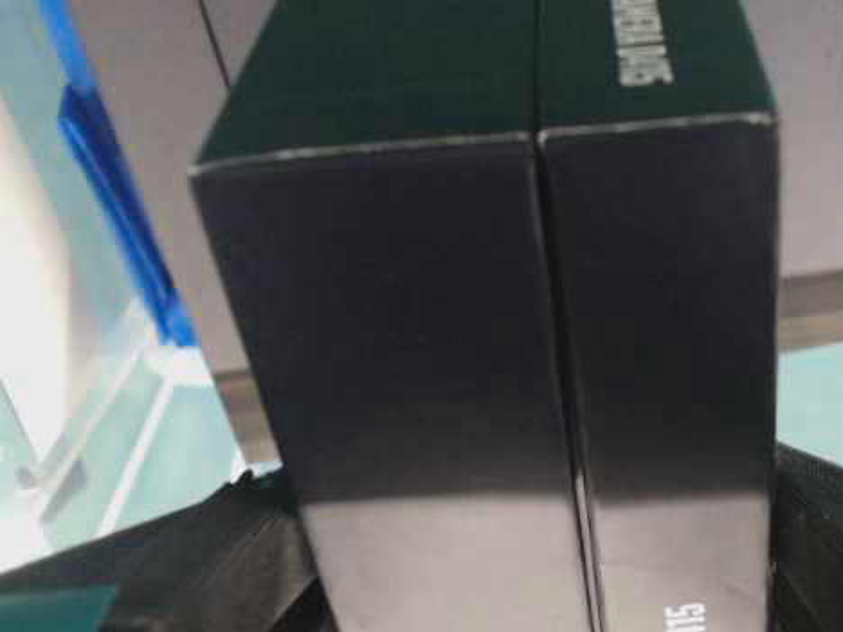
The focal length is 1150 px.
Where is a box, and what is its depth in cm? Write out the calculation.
Position in the image: (525, 451)
Edges: (265, 406), (775, 406)
Apparent size = 775 - 265 = 510 px
Physical size ≈ 5.2 cm
Depth = focal length * physical size / apparent size = 1150 * 5.2 / 510 = 11.7 cm
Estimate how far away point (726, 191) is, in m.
0.103
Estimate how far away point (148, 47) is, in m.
0.276
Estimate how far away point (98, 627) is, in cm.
8.4
